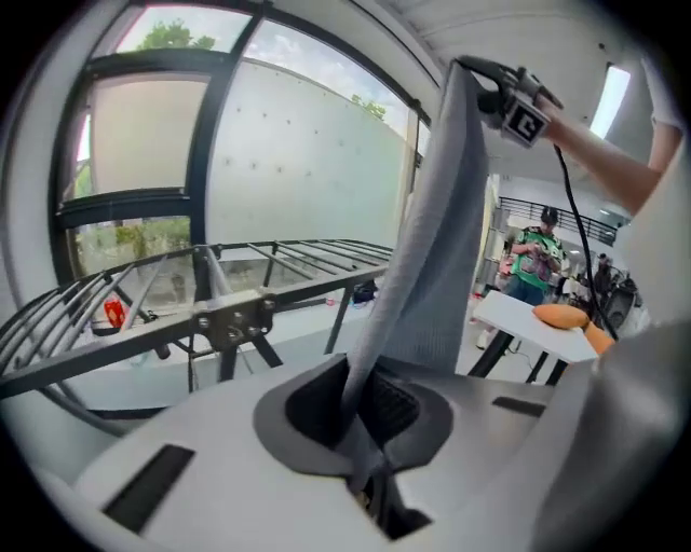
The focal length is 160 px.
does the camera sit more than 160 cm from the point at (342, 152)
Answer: no
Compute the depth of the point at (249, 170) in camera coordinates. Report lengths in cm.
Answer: 74.3 cm
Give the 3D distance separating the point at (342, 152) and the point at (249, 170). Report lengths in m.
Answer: 0.678 m
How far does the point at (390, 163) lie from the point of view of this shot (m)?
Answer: 1.359 m
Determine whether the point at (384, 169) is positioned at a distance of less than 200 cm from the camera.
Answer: yes
